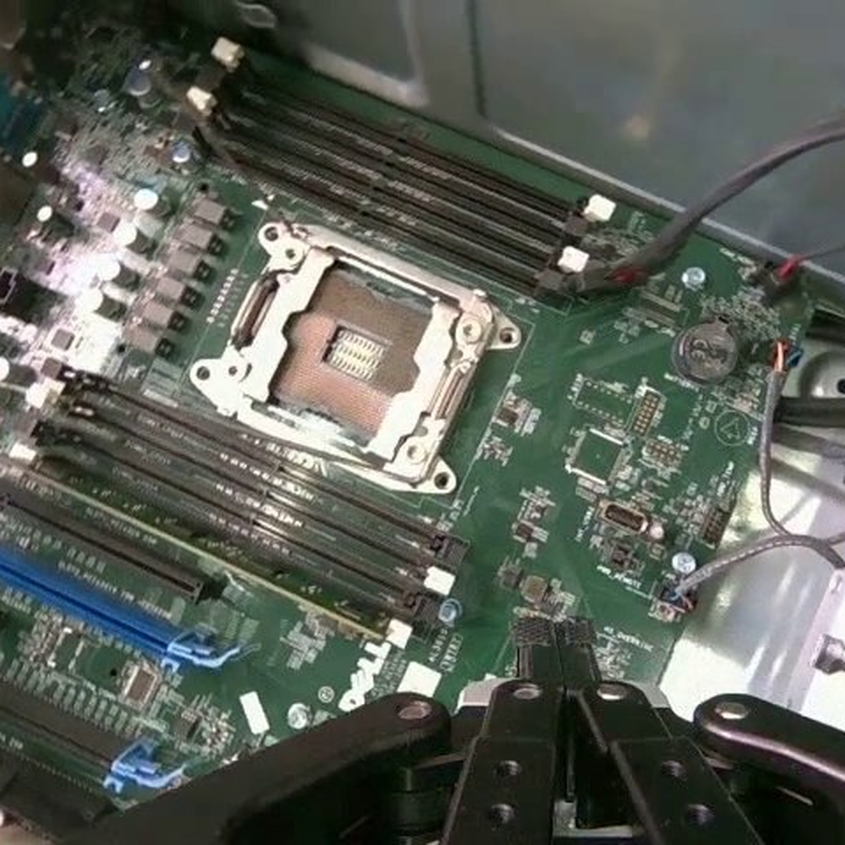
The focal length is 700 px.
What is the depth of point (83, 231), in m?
0.254
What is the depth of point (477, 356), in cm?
24.2
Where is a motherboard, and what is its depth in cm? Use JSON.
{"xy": [301, 430], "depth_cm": 24.4}
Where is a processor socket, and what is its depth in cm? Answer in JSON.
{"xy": [349, 361], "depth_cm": 24.6}
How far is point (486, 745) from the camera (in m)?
0.089
